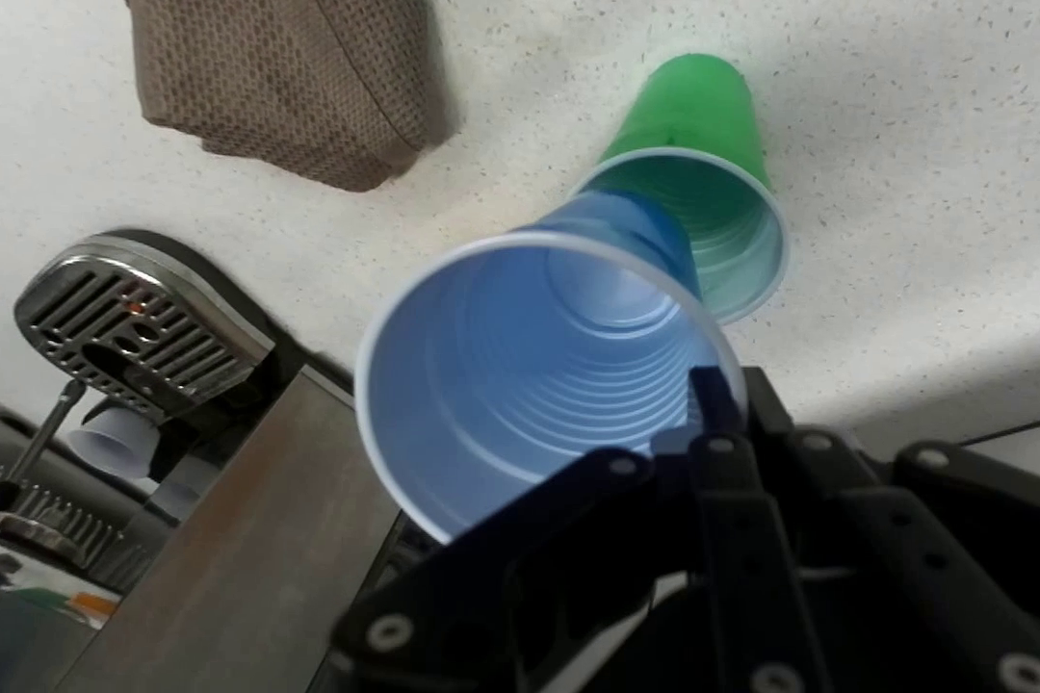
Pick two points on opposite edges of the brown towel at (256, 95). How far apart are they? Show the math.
Real span ≈ 13.3 cm
Endpoints: (140, 95), (425, 95)
Apparent span = 425 - 140 = 285 px
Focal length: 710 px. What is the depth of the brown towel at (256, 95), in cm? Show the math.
Depth = focal length × real span / apparent span = 710 × 13.3 / 285 = 33.1 cm
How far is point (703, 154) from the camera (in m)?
0.233
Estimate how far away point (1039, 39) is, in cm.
31.6
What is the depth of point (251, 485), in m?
0.490
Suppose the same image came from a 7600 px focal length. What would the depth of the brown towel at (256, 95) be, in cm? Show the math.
Depth = focal length × real span / apparent span = 7600 × 13.3 / 285 = 354.7 cm
